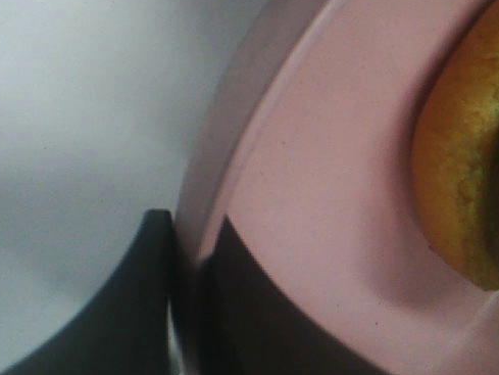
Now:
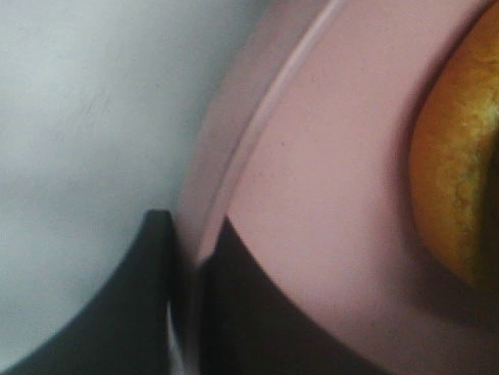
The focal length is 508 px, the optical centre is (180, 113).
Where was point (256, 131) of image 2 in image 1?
moved
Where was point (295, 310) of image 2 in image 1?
on the gripper
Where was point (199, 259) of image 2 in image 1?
on the gripper
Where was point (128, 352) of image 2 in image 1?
on the gripper
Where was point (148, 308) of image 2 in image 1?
on the gripper
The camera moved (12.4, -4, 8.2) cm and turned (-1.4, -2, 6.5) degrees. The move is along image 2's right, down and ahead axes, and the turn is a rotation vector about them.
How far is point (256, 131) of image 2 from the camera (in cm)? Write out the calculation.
Same point in image 1: it moved, so can't triangulate
Estimated depth: about 8.1 cm
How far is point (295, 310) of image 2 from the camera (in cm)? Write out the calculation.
Same point in image 1: it moves with the camera, so can't triangulate
Estimated depth: about 7.8 cm
